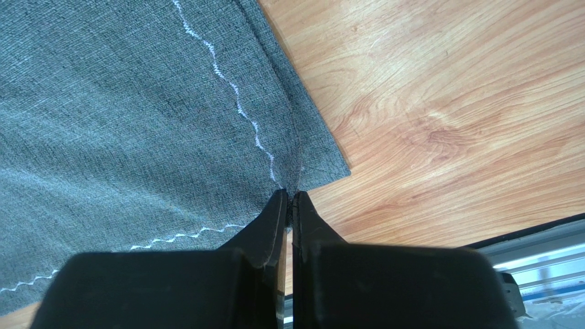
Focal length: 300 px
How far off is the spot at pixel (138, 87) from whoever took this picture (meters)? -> Roughly 0.161 m from the viewpoint.
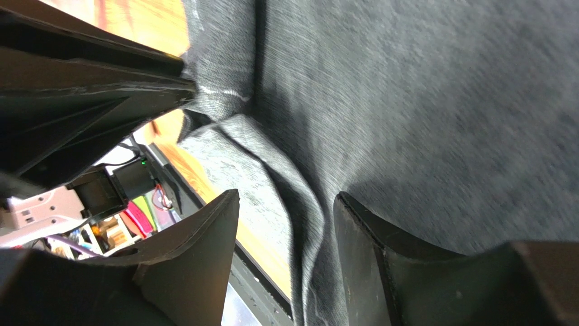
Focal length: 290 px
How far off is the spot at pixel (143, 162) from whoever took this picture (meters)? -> Roughly 0.523 m from the viewpoint.
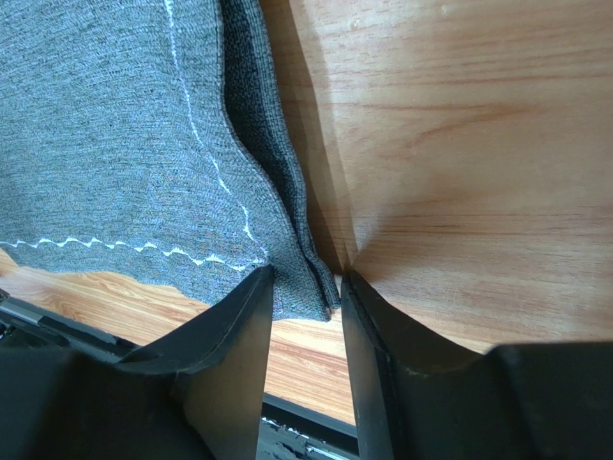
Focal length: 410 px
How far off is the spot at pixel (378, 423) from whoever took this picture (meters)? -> Roughly 0.068 m from the viewpoint.
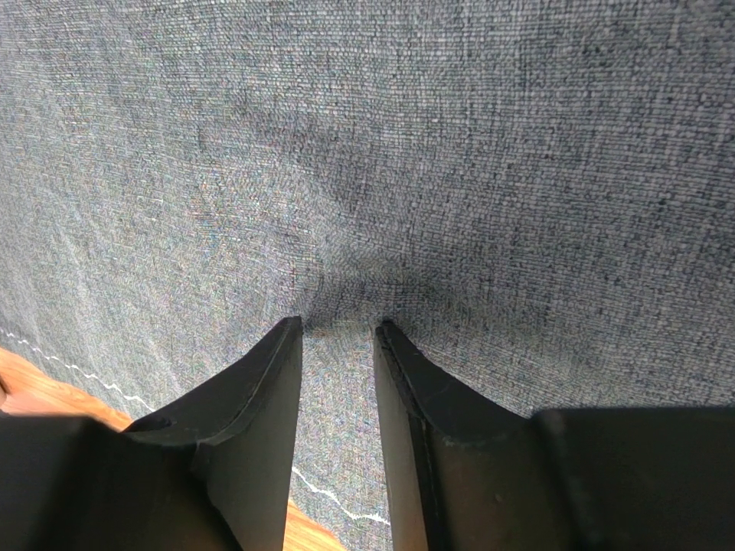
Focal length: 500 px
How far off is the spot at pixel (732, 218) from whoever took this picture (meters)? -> Roughly 0.093 m from the viewpoint.
